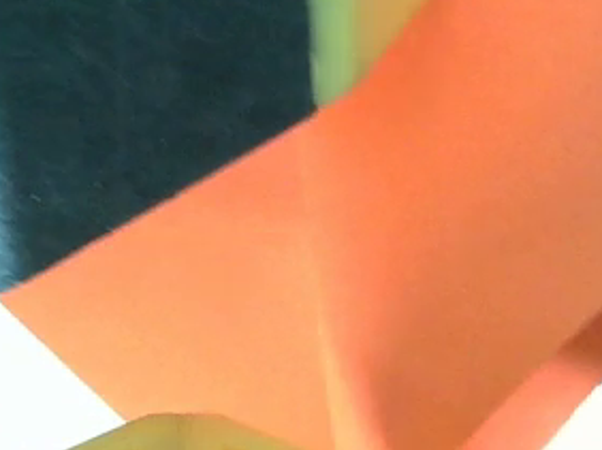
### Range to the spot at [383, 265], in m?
0.127

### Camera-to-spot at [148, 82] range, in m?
0.072

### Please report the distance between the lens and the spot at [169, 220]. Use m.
0.152

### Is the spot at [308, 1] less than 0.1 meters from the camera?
yep

